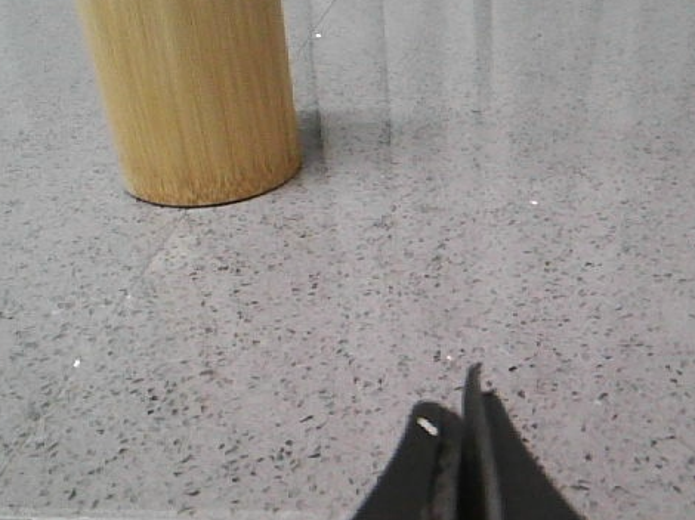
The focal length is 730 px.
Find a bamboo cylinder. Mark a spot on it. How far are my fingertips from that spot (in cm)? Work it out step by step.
Where the fingertips would meet: pixel (463, 456), depth ~ 11.7 cm
Bamboo cylinder: pixel (185, 52), depth ~ 27.9 cm
Ahead = object depth - fingertip depth = 27.9 - 11.7 = 16.2 cm
Right of the fingertips ~ -10.2 cm
Down from the fingertips ~ -11.0 cm
Straight-line distance = sqrt(ahead**2 + right**2 + down**2) = sqrt(16.2**2 + (-10.2)**2 + (-11.0)**2) = 22.1 cm
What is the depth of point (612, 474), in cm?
18.5
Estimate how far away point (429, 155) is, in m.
0.36
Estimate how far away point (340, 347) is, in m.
0.23
